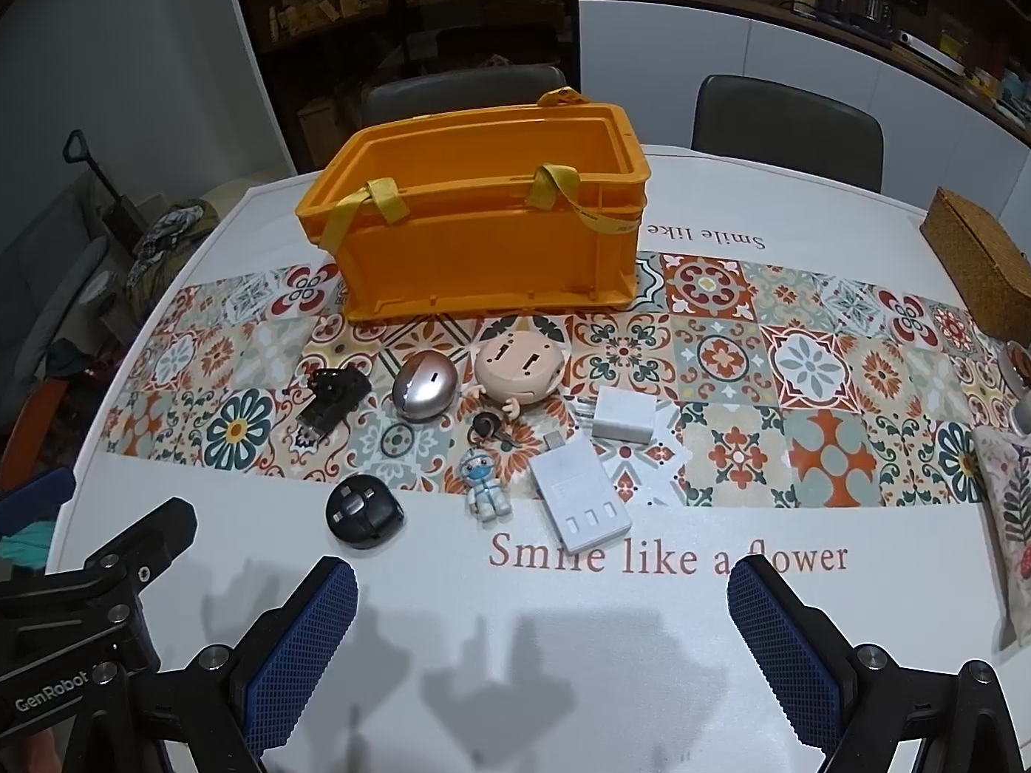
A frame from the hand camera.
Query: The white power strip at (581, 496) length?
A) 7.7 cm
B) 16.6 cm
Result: A) 7.7 cm
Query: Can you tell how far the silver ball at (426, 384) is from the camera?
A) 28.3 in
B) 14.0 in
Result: B) 14.0 in
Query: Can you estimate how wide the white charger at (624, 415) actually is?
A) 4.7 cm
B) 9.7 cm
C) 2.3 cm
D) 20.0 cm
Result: A) 4.7 cm
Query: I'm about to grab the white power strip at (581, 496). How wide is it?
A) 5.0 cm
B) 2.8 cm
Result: A) 5.0 cm
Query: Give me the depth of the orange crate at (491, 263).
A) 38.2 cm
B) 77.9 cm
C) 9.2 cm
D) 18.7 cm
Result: A) 38.2 cm
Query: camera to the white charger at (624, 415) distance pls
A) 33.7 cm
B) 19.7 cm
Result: A) 33.7 cm
